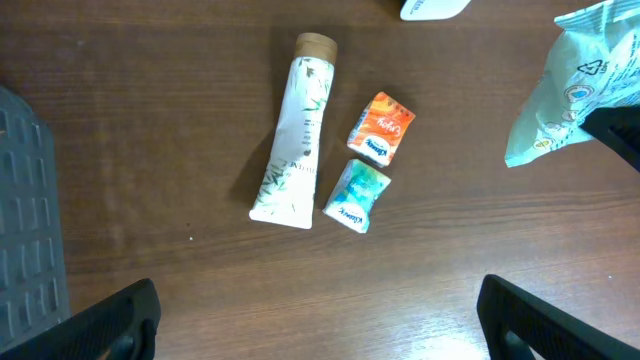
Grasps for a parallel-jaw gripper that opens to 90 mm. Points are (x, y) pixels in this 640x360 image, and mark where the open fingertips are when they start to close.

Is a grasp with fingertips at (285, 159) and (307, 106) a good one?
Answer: No

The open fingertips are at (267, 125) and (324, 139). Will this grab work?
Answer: Yes

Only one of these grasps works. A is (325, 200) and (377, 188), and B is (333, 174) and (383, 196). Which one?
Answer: B

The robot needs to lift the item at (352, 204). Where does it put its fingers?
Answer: [[328, 181], [374, 208]]

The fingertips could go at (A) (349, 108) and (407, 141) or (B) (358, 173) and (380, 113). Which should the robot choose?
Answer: A

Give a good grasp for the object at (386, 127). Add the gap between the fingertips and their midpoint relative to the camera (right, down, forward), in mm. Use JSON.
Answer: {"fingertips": [[351, 114], [399, 147]], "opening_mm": 74, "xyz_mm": [68, -62, 402]}

